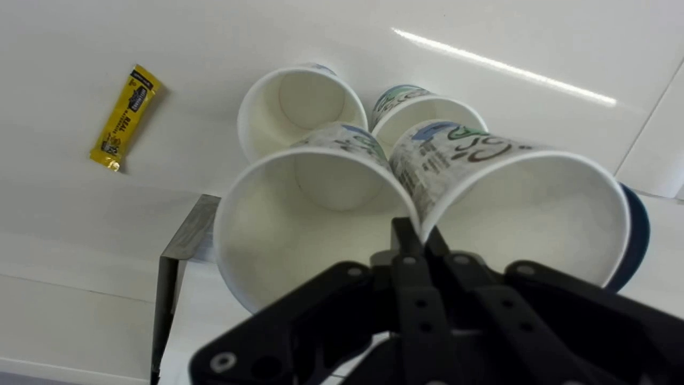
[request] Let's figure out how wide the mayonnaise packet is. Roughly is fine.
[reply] Something like 1 inch.
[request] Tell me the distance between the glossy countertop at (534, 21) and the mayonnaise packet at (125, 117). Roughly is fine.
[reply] My estimate is 15 inches.
